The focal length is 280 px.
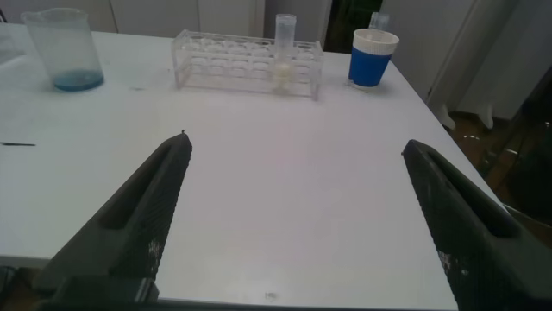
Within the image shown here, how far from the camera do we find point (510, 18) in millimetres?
1507

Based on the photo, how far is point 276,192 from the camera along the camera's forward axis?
30.8 cm

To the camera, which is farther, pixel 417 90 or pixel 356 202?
pixel 417 90

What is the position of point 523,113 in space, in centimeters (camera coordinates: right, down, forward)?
(82.3, -14.8, 91.2)

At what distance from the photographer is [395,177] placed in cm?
34.3

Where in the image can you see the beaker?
[65,50]

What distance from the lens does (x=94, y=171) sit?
0.310m

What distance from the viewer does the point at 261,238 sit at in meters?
0.261

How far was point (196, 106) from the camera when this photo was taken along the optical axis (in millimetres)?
429

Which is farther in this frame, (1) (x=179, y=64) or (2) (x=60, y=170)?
(1) (x=179, y=64)

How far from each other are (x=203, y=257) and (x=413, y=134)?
34.6 cm

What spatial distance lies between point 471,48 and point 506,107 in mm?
556

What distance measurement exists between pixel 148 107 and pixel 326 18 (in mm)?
945

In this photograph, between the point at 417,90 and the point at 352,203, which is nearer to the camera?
the point at 352,203

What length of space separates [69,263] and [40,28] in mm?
457

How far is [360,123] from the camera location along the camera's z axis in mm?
428

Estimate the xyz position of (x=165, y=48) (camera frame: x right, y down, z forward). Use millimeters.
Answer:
(-230, -231, 588)

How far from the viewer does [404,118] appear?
45.0cm
